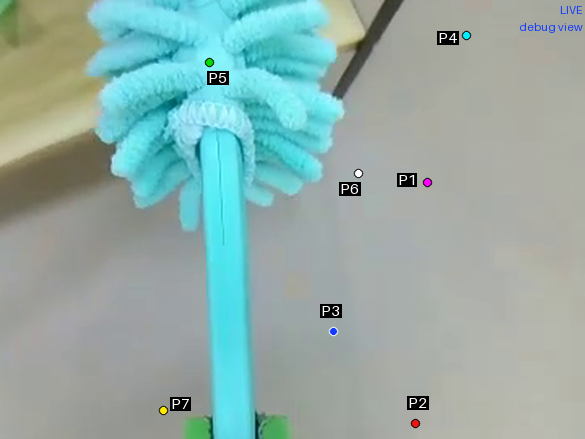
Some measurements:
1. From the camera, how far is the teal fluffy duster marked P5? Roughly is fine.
Roughly 5 inches
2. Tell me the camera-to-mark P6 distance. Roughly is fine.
Roughly 18 inches
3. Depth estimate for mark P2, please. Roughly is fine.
Roughly 18 inches
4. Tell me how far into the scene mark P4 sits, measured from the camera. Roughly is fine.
Roughly 20 inches
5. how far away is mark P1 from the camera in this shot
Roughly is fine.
Roughly 19 inches
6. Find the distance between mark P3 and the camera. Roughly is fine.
Roughly 18 inches
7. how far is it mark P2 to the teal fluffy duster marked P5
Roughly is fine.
Roughly 15 inches
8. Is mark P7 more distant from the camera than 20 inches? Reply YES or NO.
NO
